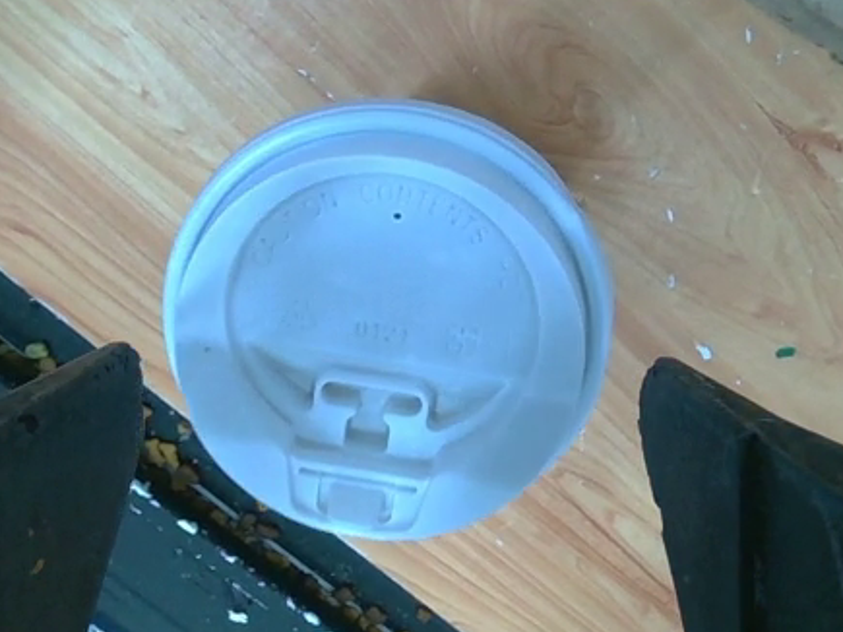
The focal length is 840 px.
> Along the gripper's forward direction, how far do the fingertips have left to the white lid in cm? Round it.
Around 1cm forward.
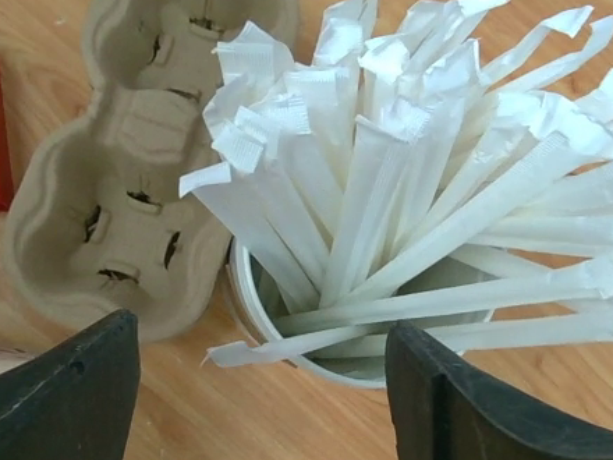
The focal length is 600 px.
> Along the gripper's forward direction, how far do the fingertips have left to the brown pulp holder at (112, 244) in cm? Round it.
Around 13cm forward.
